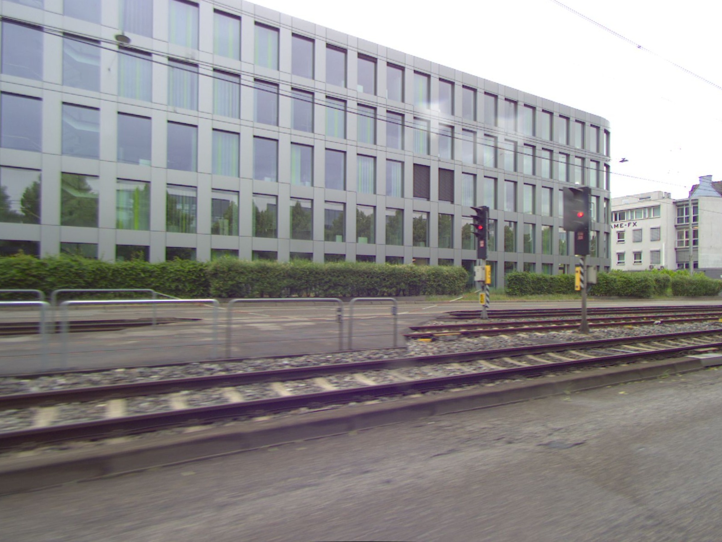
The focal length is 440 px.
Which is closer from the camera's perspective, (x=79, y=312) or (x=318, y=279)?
(x=79, y=312)

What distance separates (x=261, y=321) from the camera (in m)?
11.1

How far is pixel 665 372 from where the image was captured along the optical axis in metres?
6.78

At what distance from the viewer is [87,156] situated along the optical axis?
938 inches

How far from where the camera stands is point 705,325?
41.9 ft

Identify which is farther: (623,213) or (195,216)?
(623,213)

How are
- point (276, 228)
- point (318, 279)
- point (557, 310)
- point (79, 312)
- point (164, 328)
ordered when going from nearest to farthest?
1. point (164, 328)
2. point (79, 312)
3. point (557, 310)
4. point (318, 279)
5. point (276, 228)

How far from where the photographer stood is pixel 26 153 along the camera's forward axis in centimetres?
2254

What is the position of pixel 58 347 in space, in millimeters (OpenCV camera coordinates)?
(-4779, 1155, 7082)

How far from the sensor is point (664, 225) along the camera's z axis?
60704mm

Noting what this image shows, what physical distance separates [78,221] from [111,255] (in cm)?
225

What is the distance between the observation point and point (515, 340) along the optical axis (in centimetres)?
979

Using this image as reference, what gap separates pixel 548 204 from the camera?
42.9m

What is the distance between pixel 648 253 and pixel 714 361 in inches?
2520

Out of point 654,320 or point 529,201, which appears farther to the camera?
point 529,201

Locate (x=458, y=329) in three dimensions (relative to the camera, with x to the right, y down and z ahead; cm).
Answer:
(242, 140, 1103)

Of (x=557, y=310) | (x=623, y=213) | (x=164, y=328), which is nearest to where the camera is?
(x=164, y=328)

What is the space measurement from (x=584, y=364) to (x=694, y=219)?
67.2 metres

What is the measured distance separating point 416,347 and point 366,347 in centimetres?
101

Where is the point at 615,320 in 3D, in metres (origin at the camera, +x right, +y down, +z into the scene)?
(8.20, 1.55, 14.20)

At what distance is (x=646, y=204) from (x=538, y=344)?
65836 mm

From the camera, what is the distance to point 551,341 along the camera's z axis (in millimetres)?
9417

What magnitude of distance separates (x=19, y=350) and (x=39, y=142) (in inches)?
826
